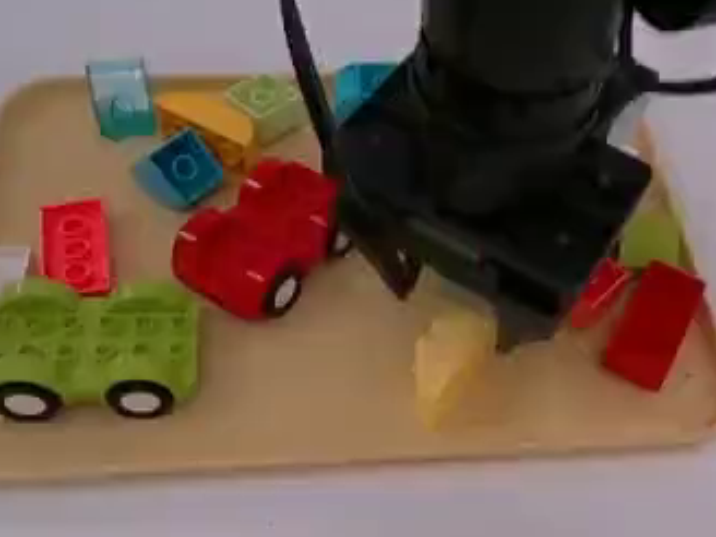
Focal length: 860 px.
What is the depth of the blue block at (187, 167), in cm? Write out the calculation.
Actual span ≈ 4.0 cm
Edge pixels: (150, 196), (210, 151)
Span in pixels = √((210 - 150)² + (196 - 151)²) = 75 px
Depth = focal length × actual span / span in pixels = 860 × 4.0 / 75 = 45.9 cm
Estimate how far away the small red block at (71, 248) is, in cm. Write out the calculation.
Actual span ≈ 3.5 cm
Edge pixels: (40, 251), (110, 245)
Span in pixels = √((110 - 40)² + (251 - 245)²) = 70 px
Depth = focal length × actual span / span in pixels = 860 × 3.5 / 70 = 43.0 cm
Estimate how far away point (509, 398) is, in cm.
41.4
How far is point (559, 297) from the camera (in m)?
0.282
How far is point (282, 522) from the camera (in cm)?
37.2
